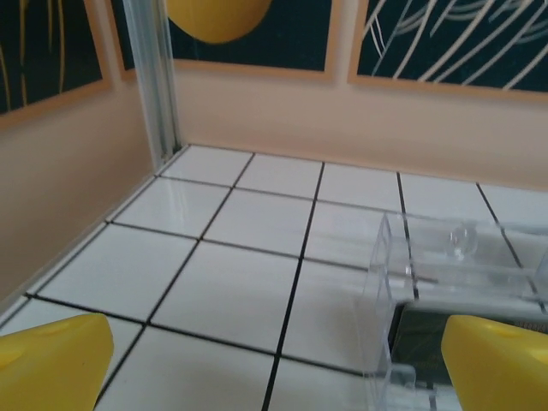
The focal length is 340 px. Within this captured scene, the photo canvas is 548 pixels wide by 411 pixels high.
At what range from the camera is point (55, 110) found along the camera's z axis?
1.093 ft

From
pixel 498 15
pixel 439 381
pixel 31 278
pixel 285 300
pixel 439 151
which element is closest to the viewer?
pixel 439 381

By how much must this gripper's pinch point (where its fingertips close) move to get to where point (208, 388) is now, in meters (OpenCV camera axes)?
(-0.041, 0.079, 0.116)

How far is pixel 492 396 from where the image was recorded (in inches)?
2.92

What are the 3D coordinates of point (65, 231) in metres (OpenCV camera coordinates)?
(-0.214, 0.025, 0.348)

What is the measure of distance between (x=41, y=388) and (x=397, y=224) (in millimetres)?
340

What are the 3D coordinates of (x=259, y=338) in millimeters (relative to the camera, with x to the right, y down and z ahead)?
(-10, 93, 240)

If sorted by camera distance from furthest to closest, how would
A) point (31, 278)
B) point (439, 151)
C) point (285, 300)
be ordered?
point (439, 151) > point (31, 278) > point (285, 300)

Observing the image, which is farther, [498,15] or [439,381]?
[498,15]

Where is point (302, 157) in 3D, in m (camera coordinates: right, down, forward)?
(0.043, -0.070, 0.482)

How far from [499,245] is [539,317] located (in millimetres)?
190

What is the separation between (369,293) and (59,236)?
12.01 inches

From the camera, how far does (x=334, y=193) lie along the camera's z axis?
40.4 cm

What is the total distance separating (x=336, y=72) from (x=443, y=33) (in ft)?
0.41

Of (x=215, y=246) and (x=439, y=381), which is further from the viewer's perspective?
(x=215, y=246)

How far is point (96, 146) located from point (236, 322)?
27.1 cm

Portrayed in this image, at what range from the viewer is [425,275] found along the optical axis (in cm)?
29.6

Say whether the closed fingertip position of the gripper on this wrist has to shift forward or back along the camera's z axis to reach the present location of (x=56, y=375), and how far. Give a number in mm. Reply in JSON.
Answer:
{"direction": "back", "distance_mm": 21}

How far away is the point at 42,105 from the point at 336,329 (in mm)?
332

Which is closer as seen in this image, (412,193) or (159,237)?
(159,237)

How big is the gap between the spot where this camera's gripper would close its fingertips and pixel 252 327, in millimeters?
164

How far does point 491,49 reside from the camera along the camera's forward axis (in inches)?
15.08

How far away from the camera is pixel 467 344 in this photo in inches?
3.29

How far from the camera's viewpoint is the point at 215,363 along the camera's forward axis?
0.736 feet

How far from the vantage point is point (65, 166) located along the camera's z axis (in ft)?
1.13

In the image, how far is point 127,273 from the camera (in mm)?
289

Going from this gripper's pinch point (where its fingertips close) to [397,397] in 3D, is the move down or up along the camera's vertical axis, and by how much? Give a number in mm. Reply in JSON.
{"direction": "down", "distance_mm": 76}
